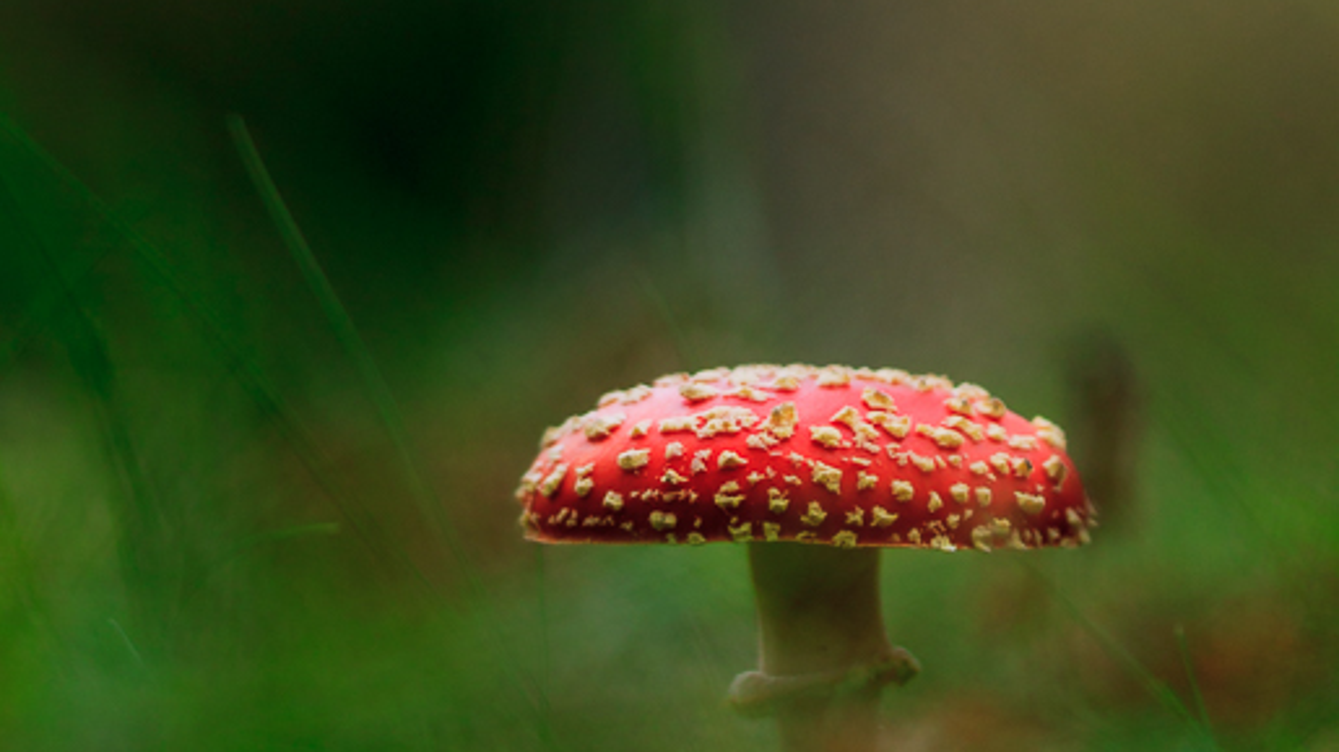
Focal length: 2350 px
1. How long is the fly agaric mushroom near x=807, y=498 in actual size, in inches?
3.9
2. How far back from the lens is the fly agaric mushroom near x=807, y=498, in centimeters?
40.0
